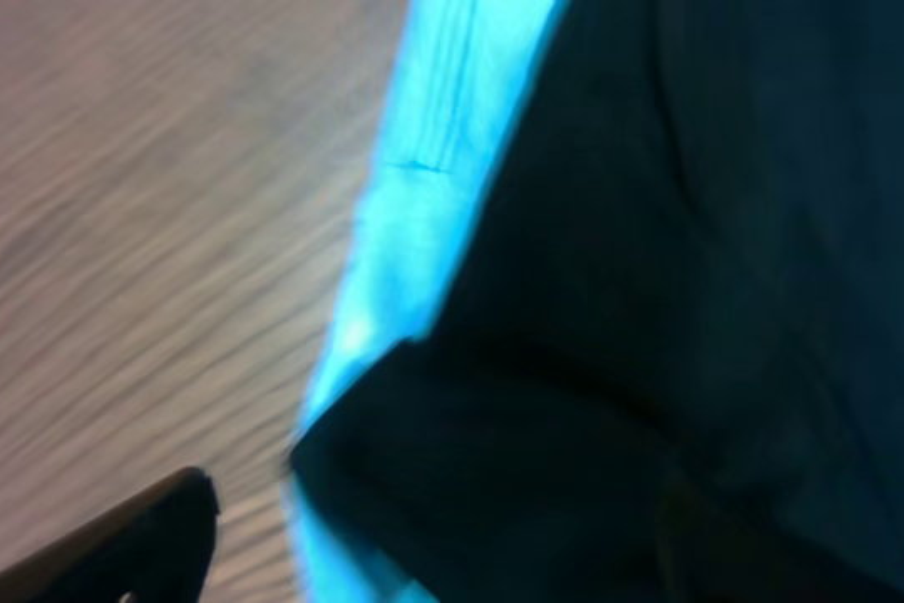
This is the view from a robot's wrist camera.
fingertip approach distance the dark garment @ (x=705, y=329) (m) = 0.07
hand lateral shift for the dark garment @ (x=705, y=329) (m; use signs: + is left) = -0.08
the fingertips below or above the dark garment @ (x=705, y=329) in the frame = below
